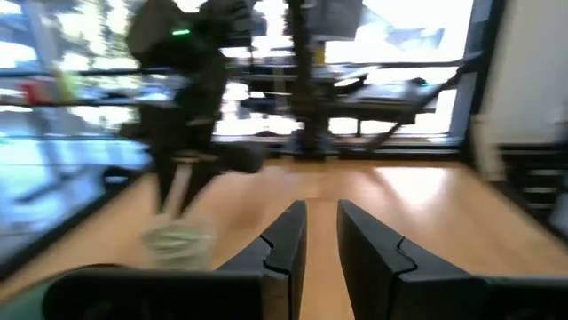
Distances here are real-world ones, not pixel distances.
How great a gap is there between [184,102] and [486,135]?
1.933ft

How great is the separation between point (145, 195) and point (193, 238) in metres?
0.269

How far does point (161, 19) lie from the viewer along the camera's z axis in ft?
0.935

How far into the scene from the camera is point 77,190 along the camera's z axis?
7.031ft

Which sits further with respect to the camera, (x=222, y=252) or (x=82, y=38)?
(x=82, y=38)

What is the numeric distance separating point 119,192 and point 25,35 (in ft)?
11.031

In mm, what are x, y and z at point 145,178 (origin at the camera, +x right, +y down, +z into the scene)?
(-300, 33, 611)

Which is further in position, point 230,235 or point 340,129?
point 340,129

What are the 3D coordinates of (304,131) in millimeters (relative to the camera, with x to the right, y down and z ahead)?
(42, -73, 671)

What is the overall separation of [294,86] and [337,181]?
223mm

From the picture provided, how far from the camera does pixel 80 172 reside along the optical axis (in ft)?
7.981

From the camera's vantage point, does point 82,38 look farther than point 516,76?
Yes

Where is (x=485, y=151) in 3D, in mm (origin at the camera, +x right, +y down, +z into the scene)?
(401, -22, 572)

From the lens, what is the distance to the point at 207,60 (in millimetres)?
335

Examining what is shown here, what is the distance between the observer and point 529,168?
66.7cm

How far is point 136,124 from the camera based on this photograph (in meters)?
0.316

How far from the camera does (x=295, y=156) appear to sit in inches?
26.85

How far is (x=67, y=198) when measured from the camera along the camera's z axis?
2031 mm

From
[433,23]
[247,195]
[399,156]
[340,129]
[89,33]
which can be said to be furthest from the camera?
[89,33]

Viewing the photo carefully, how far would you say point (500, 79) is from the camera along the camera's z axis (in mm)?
694

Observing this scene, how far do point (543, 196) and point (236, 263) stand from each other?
2.764 feet

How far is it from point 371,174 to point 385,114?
0.371m

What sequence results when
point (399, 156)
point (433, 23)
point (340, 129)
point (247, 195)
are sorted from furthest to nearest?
point (433, 23)
point (340, 129)
point (399, 156)
point (247, 195)
